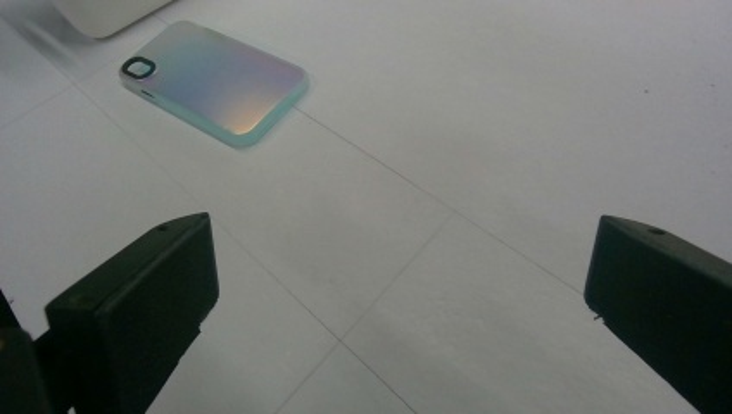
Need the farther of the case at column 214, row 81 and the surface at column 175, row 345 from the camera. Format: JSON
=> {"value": "case at column 214, row 81"}
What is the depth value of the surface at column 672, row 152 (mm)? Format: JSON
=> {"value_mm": 214}
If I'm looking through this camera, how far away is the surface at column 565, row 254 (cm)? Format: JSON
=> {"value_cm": 19.1}
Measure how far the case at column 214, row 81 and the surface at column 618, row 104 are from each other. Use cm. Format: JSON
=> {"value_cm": 27.3}
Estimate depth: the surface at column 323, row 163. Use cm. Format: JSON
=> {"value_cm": 23.6}
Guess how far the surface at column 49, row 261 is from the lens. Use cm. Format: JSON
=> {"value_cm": 21.9}
